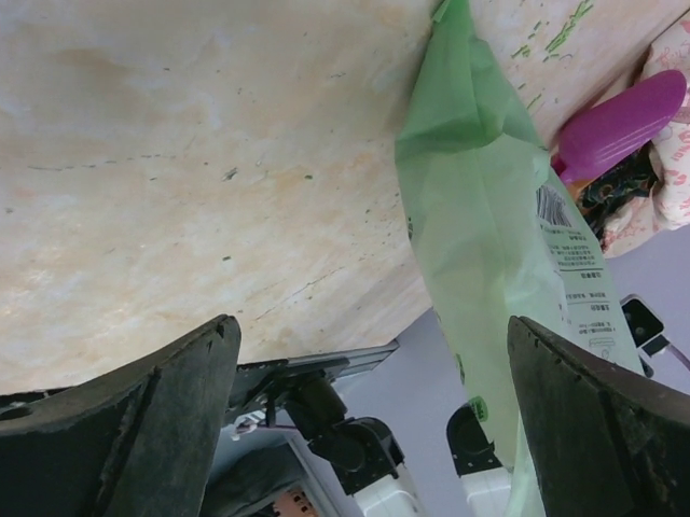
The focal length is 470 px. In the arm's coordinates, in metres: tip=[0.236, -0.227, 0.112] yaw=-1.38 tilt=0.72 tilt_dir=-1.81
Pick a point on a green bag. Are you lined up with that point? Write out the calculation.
Green bag: pixel (507, 252)
Where the gripper would land, going straight down: (213, 126)
Gap right in the image ~ 0.073 m
Gap up in the image ~ -0.040 m
Image right, in the arm's axes = (cos(yaw), sin(yaw)) = (cos(-1.38), sin(-1.38)) = (0.190, -0.982)
Image up, in the arm's axes = (-sin(yaw), cos(yaw)) = (0.982, 0.190)
Move = gap right * image right + gap up * image up = 0.073 * (0.190, -0.982) + (-0.040) * (0.982, 0.190) = (-0.025, -0.079) m
New position = tip + move = (0.236, -0.227) + (-0.025, -0.079) = (0.211, -0.306) m
Length of the move = sqrt((-0.025)**2 + (-0.079)**2) = 0.083 m
Lined up (within 0.02 m)? 0.083 >= 0.02, so no
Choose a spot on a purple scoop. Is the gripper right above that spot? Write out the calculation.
Purple scoop: pixel (609, 129)
Where the gripper would land, going straight down: (213, 126)
Gap right in the image ~ 0.317 m
Gap up in the image ~ -0.192 m
Image right, in the arm's axes = (cos(yaw), sin(yaw)) = (cos(-1.38), sin(-1.38)) = (0.190, -0.982)
Image up, in the arm's axes = (-sin(yaw), cos(yaw)) = (0.982, 0.190)
Move = gap right * image right + gap up * image up = 0.317 * (0.190, -0.982) + (-0.192) * (0.982, 0.190) = (-0.128, -0.348) m
New position = tip + move = (0.236, -0.227) + (-0.128, -0.348) = (0.108, -0.575) m
Length of the move = sqrt((-0.128)**2 + (-0.348)**2) = 0.371 m
Lined up (within 0.02 m)? 0.371 >= 0.02, so no
